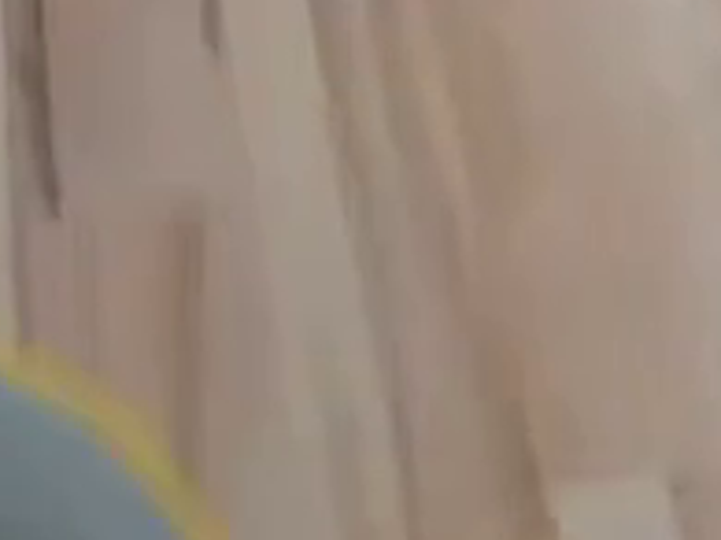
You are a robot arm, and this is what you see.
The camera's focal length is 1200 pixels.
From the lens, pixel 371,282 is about 251 millimeters away.
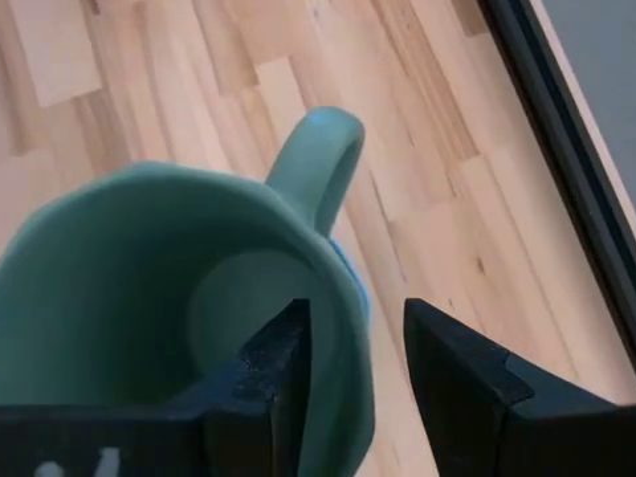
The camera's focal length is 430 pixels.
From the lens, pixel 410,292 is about 260 millimeters away.
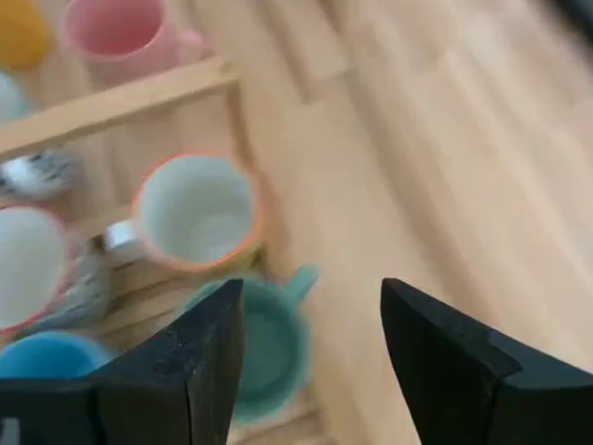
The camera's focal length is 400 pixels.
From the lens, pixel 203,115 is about 411 millimeters away.
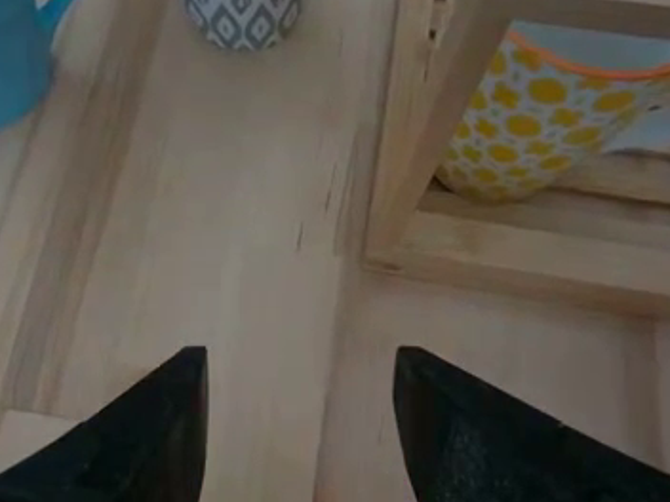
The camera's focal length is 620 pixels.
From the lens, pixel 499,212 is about 297 millimeters away.
